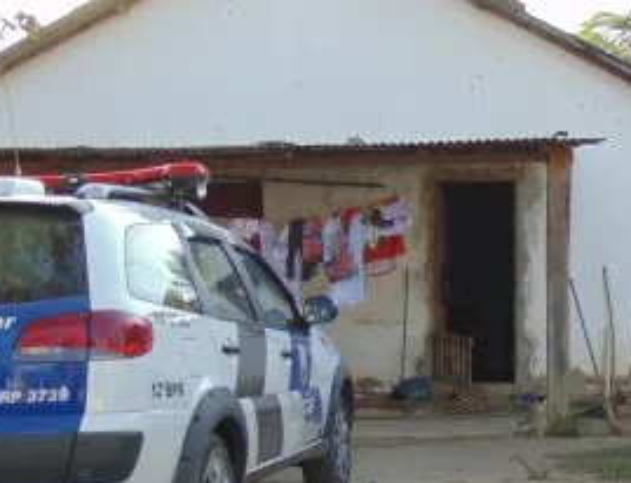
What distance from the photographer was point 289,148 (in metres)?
11.8

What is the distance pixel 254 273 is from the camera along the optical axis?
679 cm

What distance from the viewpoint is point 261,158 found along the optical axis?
39.7 feet

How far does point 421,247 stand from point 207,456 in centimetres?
887

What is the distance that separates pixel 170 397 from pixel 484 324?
10.3 m

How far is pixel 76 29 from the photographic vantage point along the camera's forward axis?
48.1 ft

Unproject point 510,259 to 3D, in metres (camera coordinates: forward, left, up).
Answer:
(14.71, -2.27, -0.20)

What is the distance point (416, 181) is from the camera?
45.6 ft

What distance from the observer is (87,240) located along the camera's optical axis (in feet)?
15.8

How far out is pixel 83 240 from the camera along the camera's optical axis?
4.82 m

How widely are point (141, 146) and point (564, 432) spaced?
6050mm

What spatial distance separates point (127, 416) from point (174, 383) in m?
0.35

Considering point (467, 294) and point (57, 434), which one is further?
point (467, 294)

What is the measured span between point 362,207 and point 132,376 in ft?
29.3

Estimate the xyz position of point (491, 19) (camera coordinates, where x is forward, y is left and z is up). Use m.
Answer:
(14.17, -1.94, 2.42)

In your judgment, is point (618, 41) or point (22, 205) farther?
point (618, 41)

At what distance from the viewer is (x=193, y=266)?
566 cm

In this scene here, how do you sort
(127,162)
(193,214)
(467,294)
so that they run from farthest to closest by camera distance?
(467,294)
(127,162)
(193,214)

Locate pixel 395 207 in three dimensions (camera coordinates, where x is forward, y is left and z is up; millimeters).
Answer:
(13137, -825, 345)

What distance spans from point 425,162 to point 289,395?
6.86 metres

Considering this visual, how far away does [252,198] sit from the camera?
14175 mm

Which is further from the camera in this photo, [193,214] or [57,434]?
[193,214]

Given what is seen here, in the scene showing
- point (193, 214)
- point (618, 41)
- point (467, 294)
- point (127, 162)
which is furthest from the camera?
point (618, 41)
